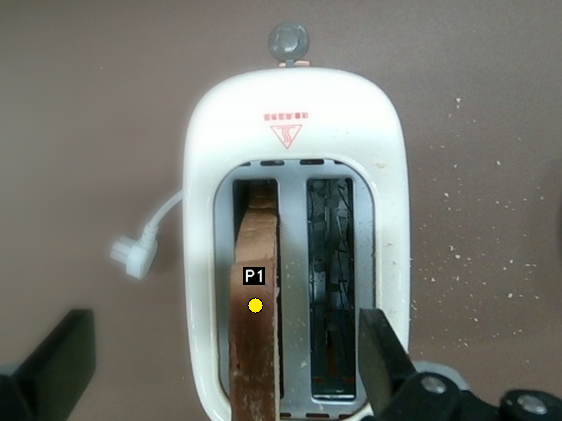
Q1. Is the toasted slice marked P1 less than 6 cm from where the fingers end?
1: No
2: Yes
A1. 2: Yes

